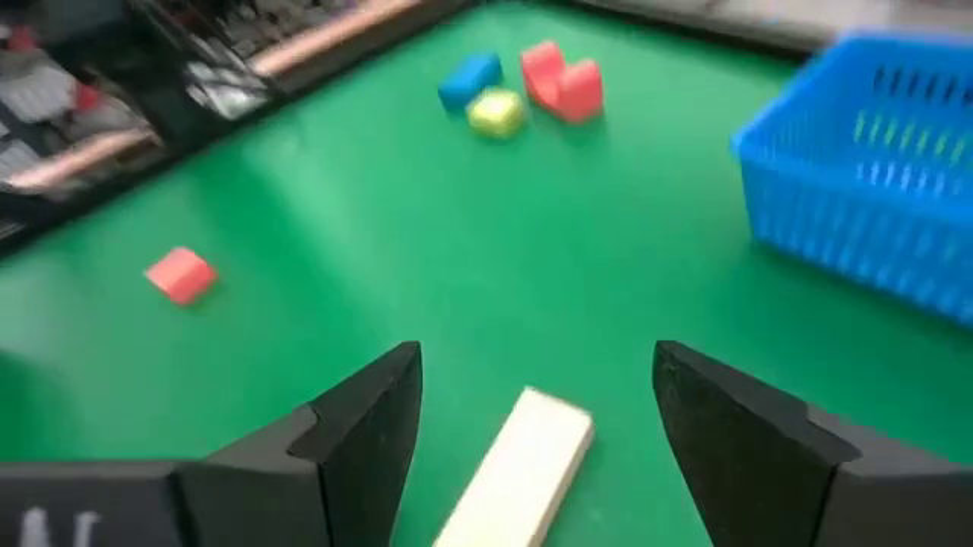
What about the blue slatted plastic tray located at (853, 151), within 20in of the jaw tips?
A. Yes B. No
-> A.
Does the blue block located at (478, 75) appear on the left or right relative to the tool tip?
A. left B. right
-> A.
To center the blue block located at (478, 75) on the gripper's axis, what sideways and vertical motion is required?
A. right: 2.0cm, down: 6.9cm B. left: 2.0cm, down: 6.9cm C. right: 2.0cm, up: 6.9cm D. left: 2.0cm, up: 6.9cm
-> D.
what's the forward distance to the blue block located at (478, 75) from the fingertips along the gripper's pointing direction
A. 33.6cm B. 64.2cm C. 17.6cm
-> A.
